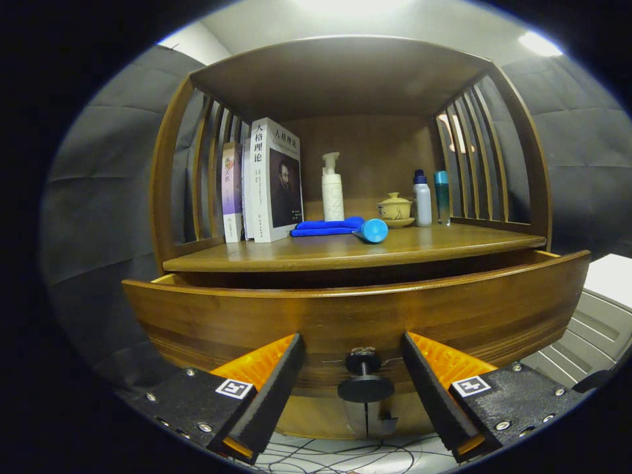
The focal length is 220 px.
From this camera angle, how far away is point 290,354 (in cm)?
11.4

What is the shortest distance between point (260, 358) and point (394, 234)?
294 mm

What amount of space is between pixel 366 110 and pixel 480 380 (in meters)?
0.633

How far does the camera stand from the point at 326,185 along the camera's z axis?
0.436 m

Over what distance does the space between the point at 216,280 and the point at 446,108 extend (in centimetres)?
63.7

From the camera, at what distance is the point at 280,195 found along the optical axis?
1.309ft

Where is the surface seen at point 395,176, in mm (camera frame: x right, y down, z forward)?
(201, -186, 516)

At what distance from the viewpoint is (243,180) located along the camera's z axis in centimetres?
39.8

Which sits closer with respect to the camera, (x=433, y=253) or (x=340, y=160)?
(x=433, y=253)

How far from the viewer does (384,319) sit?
0.427 ft

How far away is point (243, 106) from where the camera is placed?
1.336 feet

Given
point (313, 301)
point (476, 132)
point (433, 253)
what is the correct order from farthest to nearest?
point (476, 132) > point (433, 253) > point (313, 301)

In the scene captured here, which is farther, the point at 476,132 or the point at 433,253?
the point at 476,132

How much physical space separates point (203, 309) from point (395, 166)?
1.791ft

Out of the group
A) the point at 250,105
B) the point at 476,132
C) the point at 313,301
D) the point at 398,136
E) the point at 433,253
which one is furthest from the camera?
the point at 398,136

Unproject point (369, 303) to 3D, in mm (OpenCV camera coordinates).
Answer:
(34, 50, 131)

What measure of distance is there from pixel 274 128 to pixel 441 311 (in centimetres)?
42.0

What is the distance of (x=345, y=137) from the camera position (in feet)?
1.700

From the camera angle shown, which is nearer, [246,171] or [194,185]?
[194,185]

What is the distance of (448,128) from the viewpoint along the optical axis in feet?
1.381

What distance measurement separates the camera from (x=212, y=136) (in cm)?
35.1

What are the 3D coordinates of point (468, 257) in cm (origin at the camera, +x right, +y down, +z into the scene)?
(15.7, 2.3, 18.3)

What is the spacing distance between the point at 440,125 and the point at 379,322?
1.975ft
